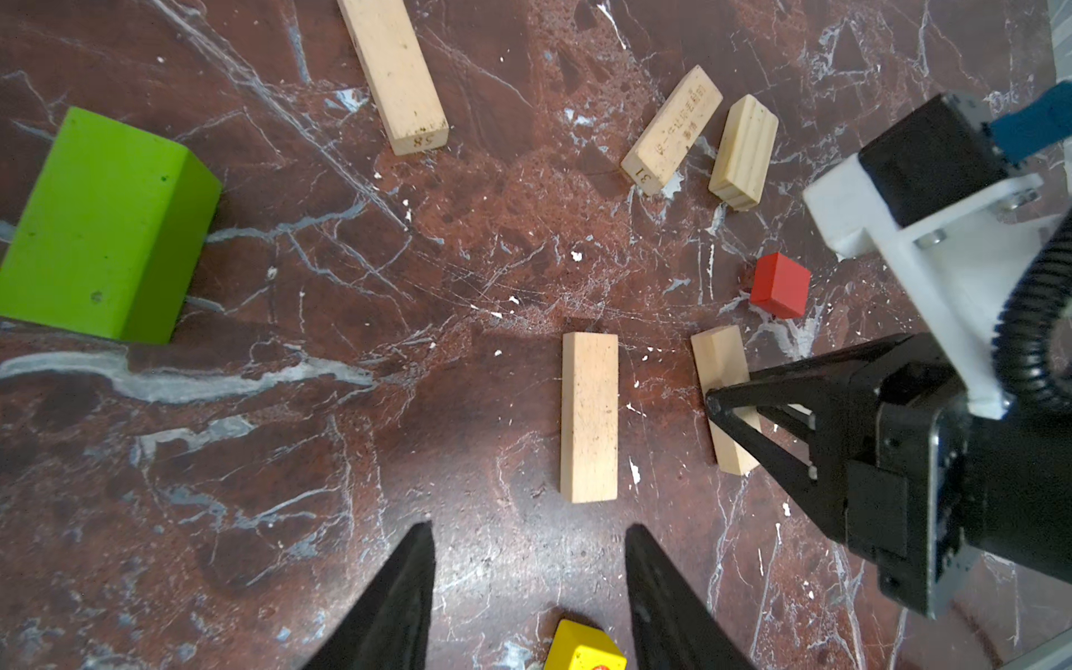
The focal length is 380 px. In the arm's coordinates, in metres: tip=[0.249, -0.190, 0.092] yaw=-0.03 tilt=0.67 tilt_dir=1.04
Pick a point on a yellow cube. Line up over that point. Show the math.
Yellow cube: pixel (582, 646)
Going straight down, the gripper lands at: (463, 473)
Offset right in the picture ≈ 0.050 m
Offset up in the picture ≈ -0.071 m
Picture right, in the arm's axes = (cos(yaw), sin(yaw)) = (cos(-0.03), sin(-0.03)) = (1.000, -0.030)
Picture up, in the arm's axes = (-sin(yaw), cos(yaw)) = (0.030, 1.000)
Move = offset right × picture right + offset up × picture up = 0.050 × (1.000, -0.030) + (-0.071) × (0.030, 1.000) = (0.048, -0.072) m
Target = tip + move = (0.249, -0.190) + (0.048, -0.072) = (0.297, -0.262) m
Distance to move = √(0.048² + (-0.072)²) = 0.087 m
Lined up already (within 0.02 m)? 0.087 ≥ 0.02, so no
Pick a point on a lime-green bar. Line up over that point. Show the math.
Lime-green bar: pixel (98, 226)
Going straight down, the gripper lands at: (463, 473)
Offset right in the picture ≈ -0.120 m
Offset up in the picture ≈ 0.083 m
Picture right, in the arm's axes = (cos(yaw), sin(yaw)) = (cos(-0.03), sin(-0.03)) = (1.000, -0.030)
Picture up, in the arm's axes = (-sin(yaw), cos(yaw)) = (0.030, 1.000)
Move = offset right × picture right + offset up × picture up = -0.120 × (1.000, -0.030) + 0.083 × (0.030, 1.000) = (-0.118, 0.087) m
Target = tip + move = (0.249, -0.190) + (-0.118, 0.087) = (0.131, -0.103) m
Distance to move = √((-0.118)² + 0.087²) = 0.147 m
Lined up already (within 0.02 m)? 0.147 ≥ 0.02, so no
